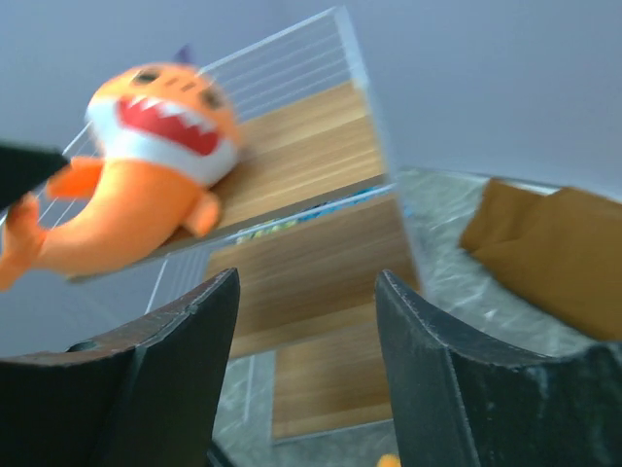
left or right to line up w/ the orange shark at [162, 125]? Tell me briefly.
Answer:
That's left.
How far is the orange shark at [162, 125] from where the picture was taken? No need to be exact. Tell me briefly.
Answer:
29 centimeters.
